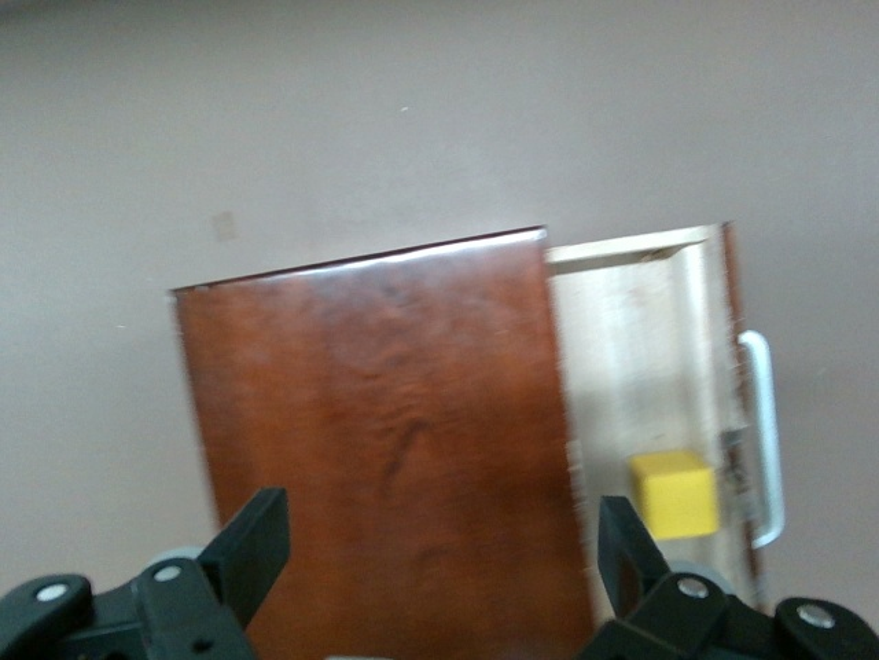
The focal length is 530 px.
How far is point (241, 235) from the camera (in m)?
0.567
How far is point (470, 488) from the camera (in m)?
0.356
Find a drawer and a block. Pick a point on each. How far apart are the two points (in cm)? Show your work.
Drawer: pixel (639, 358), depth ≈ 43.9 cm
Block: pixel (673, 492), depth ≈ 38.2 cm
Gap in the image plane ≈ 9.5 cm
Depth gap = 43.9 - 38.2 = 5.7 cm
Total distance = sqrt(gap in the image plane^2 + depth gap^2) = sqrt(9.5^2 + 5.7^2) = 11.1 cm
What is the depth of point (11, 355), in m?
0.609
